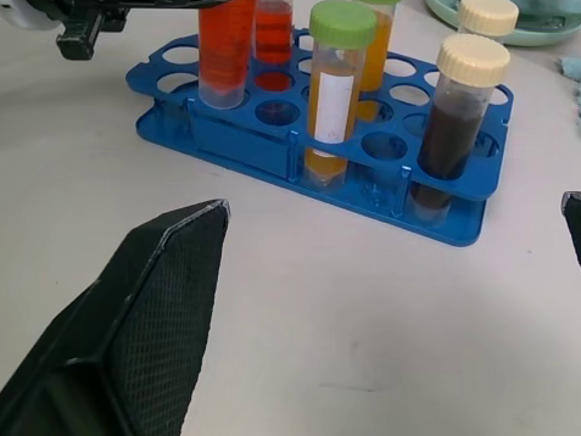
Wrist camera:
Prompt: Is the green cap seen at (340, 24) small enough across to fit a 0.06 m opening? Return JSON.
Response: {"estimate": true}

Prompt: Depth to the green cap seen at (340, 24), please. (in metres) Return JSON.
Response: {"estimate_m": 0.23}

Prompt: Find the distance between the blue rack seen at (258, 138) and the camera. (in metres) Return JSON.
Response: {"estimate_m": 0.29}

